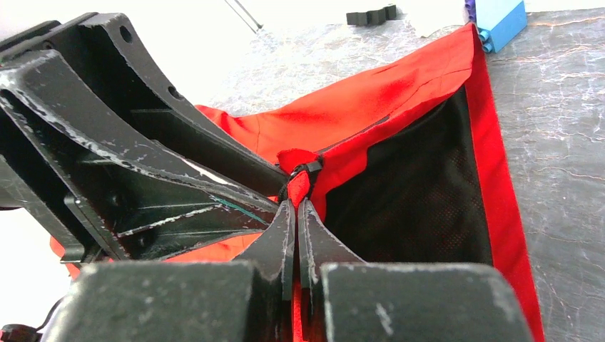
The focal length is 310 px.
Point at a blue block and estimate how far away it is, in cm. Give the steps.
Position in the image: (501, 24)
Opposite edges: (477, 26), (525, 26)
Size in the image = 525 − 477 = 48 px
Physical size ≈ 4.8 cm
Distance = focal length × physical size / size in the image = 310 × 4.8 / 48 = 31.0 cm
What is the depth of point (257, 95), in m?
0.596
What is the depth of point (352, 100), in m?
0.357
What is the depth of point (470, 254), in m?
0.239
